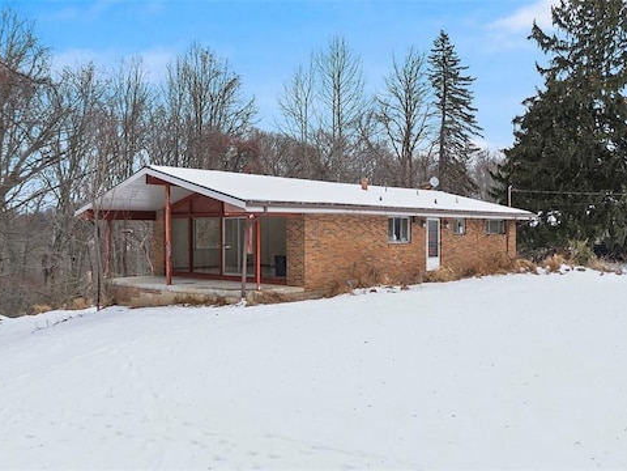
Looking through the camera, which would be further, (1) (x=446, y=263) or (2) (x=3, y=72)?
(2) (x=3, y=72)

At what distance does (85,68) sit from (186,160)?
19.8ft

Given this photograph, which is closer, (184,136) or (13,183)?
(13,183)

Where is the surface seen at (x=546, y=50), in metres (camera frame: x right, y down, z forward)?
(11.28, -8.95, 26.95)

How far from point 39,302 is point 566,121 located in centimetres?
2317

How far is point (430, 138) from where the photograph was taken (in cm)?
3464

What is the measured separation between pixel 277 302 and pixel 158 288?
3.11 meters

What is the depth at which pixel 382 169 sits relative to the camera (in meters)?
34.3

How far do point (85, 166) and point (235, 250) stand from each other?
1079 cm

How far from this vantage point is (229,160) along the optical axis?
28.9m

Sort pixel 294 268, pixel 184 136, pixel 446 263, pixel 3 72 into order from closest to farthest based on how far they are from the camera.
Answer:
1. pixel 294 268
2. pixel 446 263
3. pixel 3 72
4. pixel 184 136

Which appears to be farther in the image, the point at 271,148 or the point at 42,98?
the point at 271,148

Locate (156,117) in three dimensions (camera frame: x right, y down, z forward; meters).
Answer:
(-7.59, -5.72, 27.93)

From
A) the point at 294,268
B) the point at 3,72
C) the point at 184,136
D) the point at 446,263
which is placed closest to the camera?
the point at 294,268

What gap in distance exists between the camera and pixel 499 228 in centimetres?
1957

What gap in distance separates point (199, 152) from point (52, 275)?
29.4 ft

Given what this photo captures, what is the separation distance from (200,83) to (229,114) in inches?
83.3

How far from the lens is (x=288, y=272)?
1361cm

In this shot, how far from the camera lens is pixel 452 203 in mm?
18640

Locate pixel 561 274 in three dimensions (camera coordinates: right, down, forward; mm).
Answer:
(7569, 1179, 17012)

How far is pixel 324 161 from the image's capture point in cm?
3128

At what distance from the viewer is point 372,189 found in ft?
61.0

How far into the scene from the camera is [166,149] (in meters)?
28.1
